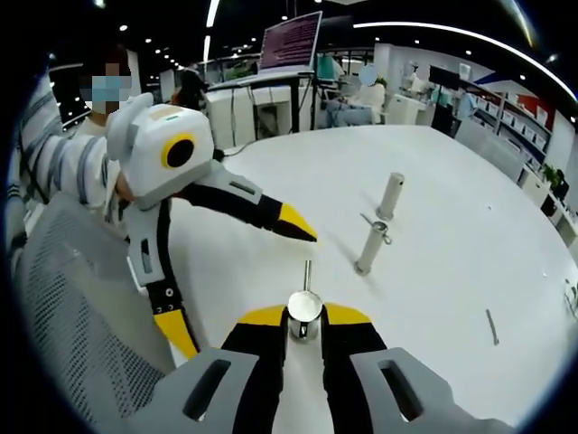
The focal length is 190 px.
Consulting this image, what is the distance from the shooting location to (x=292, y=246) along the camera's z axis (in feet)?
0.70

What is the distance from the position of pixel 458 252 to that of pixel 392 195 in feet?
0.43

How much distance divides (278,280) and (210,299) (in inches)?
2.80

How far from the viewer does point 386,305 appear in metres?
0.16

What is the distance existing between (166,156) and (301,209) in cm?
18.6

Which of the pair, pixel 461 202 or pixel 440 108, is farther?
pixel 440 108

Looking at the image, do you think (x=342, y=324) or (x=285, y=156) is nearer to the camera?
(x=342, y=324)

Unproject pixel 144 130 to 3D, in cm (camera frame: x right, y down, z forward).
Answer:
(-9.4, -5.5, 7.9)

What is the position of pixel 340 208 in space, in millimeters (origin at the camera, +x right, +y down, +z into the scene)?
(59, -18, 260)

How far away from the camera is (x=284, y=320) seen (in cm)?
8.8

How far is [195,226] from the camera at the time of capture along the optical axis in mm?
234

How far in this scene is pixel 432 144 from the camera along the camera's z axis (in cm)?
53.4

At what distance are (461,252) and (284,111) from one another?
213.9cm

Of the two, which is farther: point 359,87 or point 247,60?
point 247,60

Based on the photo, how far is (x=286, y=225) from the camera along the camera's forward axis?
0.593 ft

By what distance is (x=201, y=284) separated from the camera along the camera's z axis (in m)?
0.17

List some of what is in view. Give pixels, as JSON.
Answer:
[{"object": "loose cotter pin", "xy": [493, 333]}]

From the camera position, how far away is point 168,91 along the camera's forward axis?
10.396 ft
